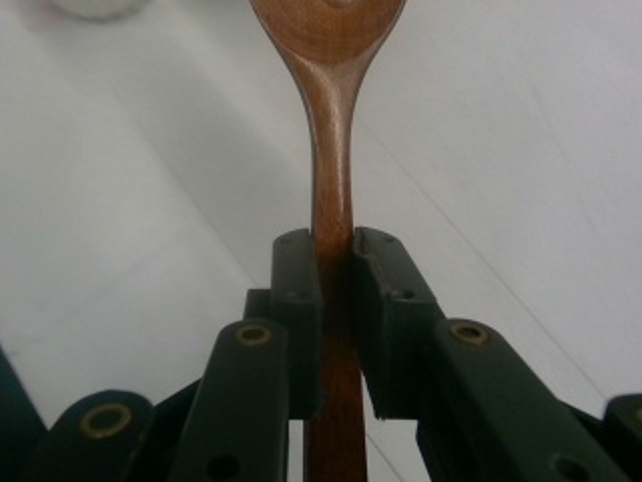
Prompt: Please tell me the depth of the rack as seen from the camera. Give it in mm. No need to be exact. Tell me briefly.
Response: I can't find the rack in this picture.

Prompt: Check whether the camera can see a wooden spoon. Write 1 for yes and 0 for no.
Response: 1

